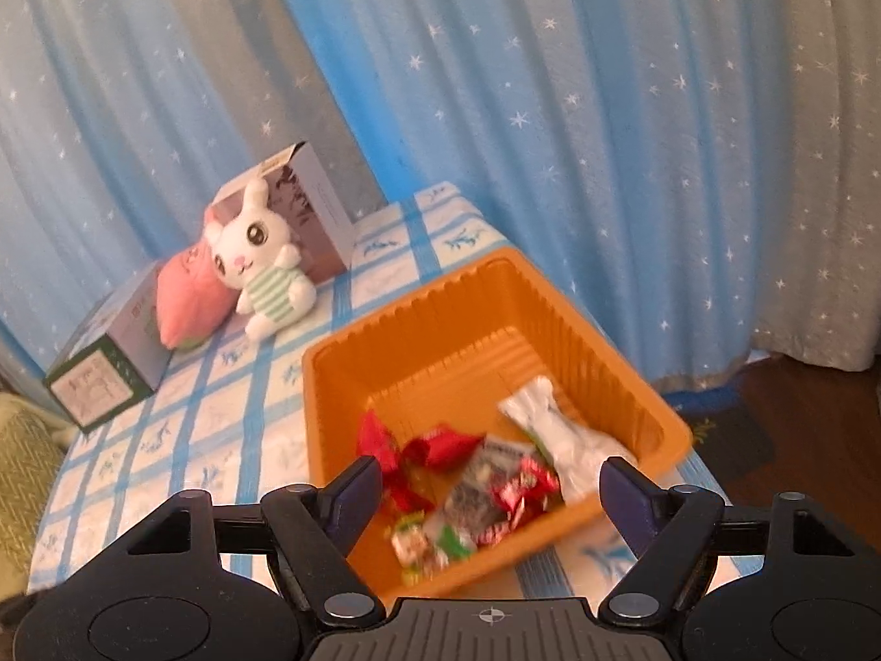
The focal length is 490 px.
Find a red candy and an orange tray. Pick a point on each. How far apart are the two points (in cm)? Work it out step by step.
Red candy: pixel (439, 449), depth ≈ 33.9 cm
Orange tray: pixel (465, 341), depth ≈ 45.9 cm
Difference in the image plane ≈ 8.0 cm
Depth difference = 45.9 − 33.9 = 12.0 cm
Distance = √(difference in the image plane² + depth difference²) = √(8.0² + 12.0²) = 14.4 cm
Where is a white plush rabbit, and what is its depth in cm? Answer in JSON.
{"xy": [256, 256], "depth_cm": 55.7}
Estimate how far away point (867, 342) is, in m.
1.005
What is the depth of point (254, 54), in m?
0.613
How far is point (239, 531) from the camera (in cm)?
8.0
